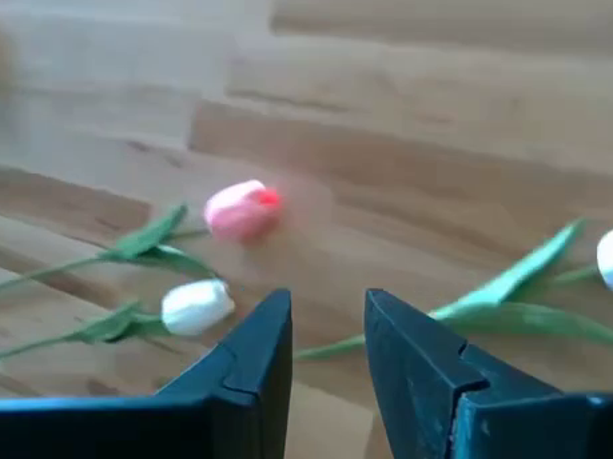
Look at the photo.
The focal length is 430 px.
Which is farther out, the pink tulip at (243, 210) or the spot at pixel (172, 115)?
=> The spot at pixel (172, 115)
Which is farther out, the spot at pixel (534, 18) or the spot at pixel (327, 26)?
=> The spot at pixel (327, 26)
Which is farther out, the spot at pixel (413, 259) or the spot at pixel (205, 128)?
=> The spot at pixel (205, 128)
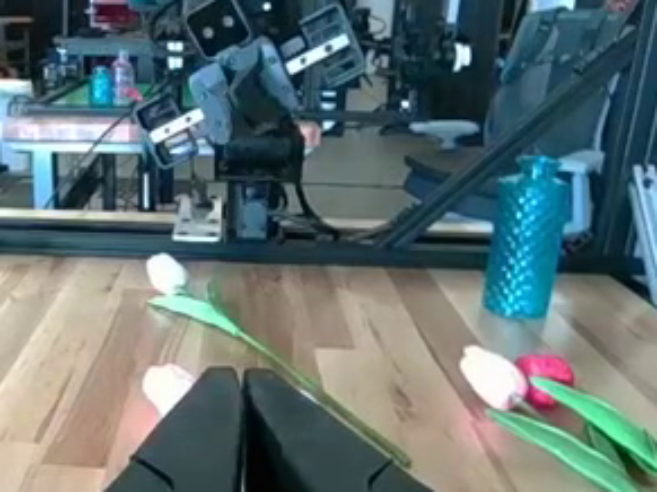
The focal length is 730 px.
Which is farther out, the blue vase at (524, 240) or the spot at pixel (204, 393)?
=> The blue vase at (524, 240)
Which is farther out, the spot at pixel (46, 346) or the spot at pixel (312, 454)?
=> The spot at pixel (46, 346)
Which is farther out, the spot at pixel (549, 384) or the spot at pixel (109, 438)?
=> The spot at pixel (549, 384)
